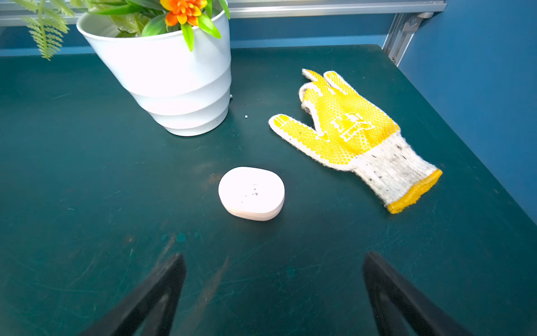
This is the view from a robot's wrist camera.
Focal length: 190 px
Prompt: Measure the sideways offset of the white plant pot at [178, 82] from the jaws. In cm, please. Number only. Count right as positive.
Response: -8.7

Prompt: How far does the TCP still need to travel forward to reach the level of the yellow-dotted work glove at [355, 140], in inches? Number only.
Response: 5.3

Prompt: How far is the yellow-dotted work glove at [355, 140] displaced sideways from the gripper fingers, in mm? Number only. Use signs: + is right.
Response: 99

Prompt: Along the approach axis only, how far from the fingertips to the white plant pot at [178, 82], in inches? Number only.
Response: 5.1

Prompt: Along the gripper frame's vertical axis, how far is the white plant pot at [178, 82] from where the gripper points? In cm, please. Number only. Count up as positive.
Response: 6.3

